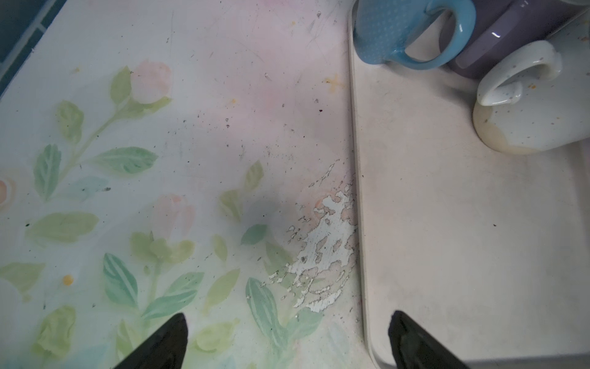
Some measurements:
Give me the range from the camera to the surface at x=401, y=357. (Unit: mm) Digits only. 86
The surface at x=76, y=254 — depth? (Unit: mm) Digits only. 179
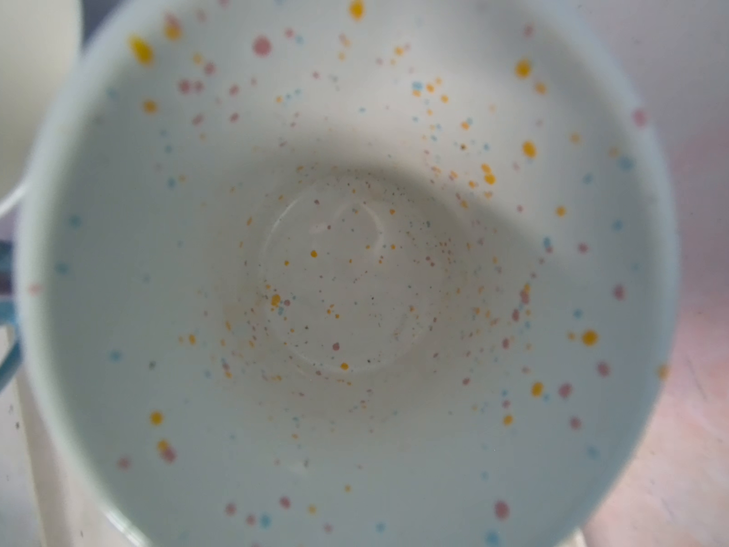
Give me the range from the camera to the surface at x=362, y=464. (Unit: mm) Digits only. 68
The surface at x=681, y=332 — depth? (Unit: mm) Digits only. 122
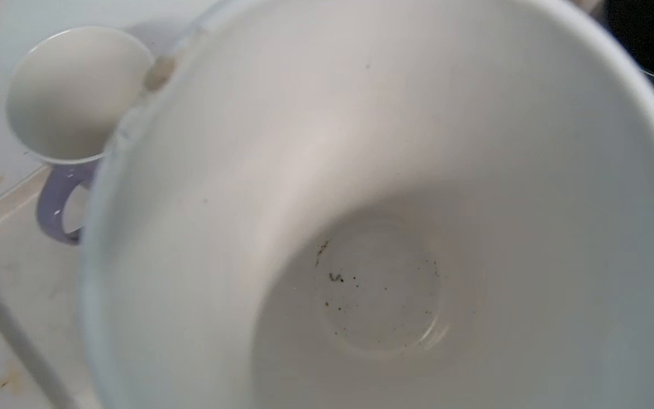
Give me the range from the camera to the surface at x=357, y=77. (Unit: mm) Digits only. 68
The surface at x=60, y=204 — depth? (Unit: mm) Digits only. 245
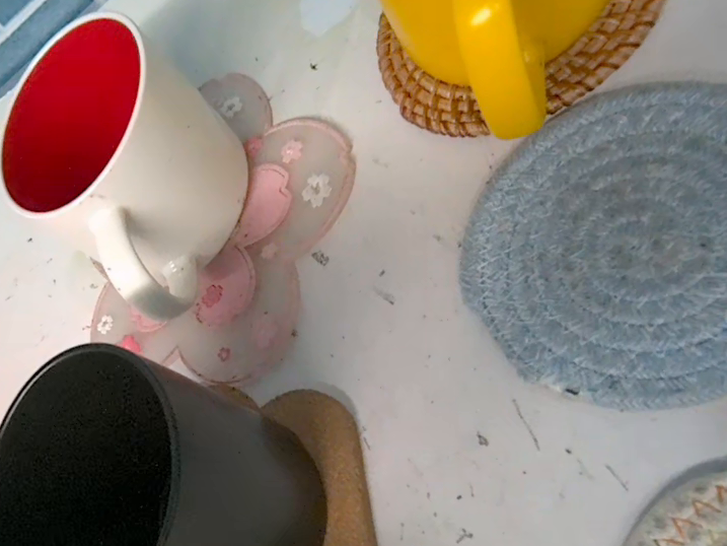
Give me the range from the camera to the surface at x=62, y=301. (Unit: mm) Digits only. 366
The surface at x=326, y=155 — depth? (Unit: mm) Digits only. 322
